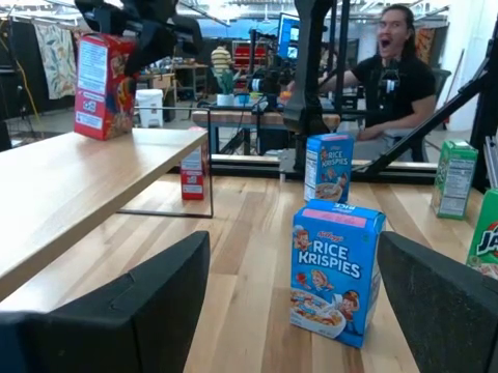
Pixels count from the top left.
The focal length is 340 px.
Q1. check: width of the blue box at pixel (337, 271) < 10 cm?
A1. Yes

Q2. Of the blue box at pixel (337, 271) and the red box at pixel (101, 83), which has the smaller depth?
A2. The blue box

